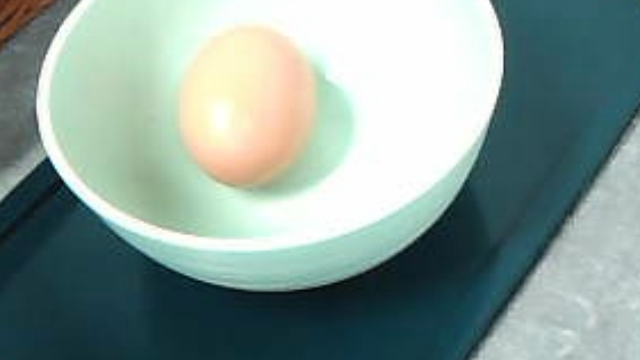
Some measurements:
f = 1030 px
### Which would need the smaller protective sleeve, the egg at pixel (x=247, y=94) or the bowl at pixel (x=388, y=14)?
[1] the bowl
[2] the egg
[2]

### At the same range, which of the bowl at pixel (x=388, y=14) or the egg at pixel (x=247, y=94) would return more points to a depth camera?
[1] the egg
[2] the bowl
[2]

